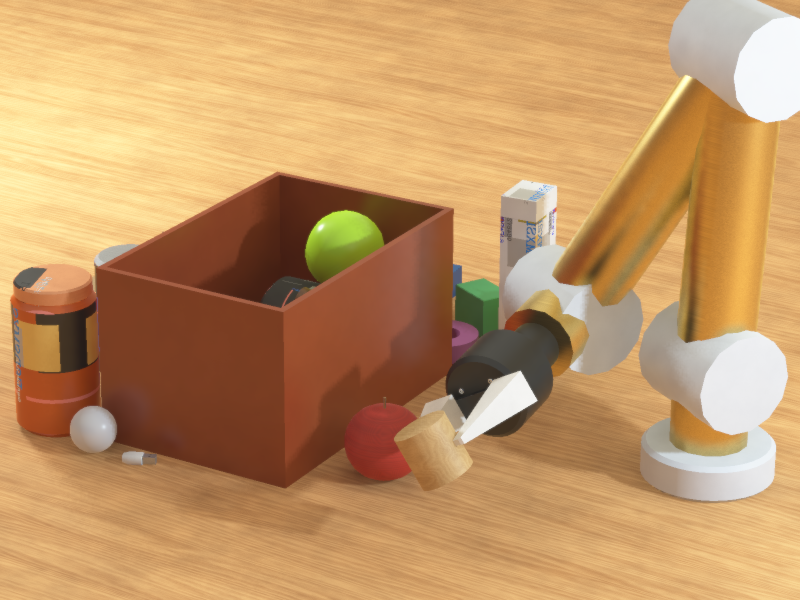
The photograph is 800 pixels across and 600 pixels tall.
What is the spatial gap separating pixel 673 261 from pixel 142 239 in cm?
57.9

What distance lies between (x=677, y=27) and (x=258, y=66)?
1.321 meters

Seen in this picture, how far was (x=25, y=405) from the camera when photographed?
252.0 centimetres

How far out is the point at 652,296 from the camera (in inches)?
112.28

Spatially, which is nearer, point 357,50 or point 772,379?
point 772,379

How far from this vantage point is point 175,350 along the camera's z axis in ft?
8.018

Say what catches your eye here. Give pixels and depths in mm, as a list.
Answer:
- cylinder (433, 450): 2282 mm
- block (477, 304): 2740 mm

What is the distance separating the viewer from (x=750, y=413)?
2394mm

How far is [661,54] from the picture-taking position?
3636 millimetres

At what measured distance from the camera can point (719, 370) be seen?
2.360m

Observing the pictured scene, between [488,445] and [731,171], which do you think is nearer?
[731,171]

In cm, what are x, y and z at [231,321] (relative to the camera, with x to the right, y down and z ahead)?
(-14.8, 1.9, 240.0)

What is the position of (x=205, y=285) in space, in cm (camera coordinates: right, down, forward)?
(-18.6, -1.4, 261.3)

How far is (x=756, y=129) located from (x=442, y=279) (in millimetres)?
421

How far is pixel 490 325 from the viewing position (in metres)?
2.745

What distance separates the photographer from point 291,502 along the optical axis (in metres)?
2.406

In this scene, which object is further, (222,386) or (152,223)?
(152,223)

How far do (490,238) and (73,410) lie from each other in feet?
2.147
